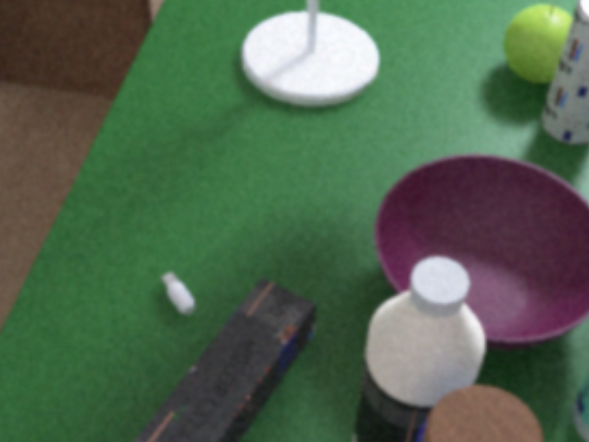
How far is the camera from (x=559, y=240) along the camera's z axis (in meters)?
0.684

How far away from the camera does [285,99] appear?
0.811 m

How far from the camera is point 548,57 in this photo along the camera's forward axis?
0.800m

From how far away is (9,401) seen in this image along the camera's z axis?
2.021ft

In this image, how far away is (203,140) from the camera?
2.564 feet

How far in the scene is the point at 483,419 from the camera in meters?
0.444

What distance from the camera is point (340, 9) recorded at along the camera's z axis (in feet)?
2.991

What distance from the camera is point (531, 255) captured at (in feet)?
2.277

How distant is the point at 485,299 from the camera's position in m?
0.670
